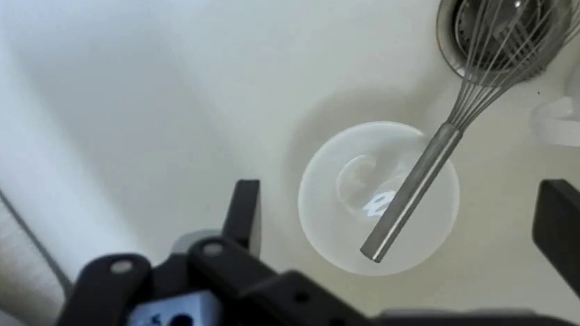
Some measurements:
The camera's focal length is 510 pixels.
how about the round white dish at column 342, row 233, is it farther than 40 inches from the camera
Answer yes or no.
no
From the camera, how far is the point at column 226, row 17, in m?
0.410 meters
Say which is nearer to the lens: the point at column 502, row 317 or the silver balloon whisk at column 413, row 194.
the point at column 502, row 317
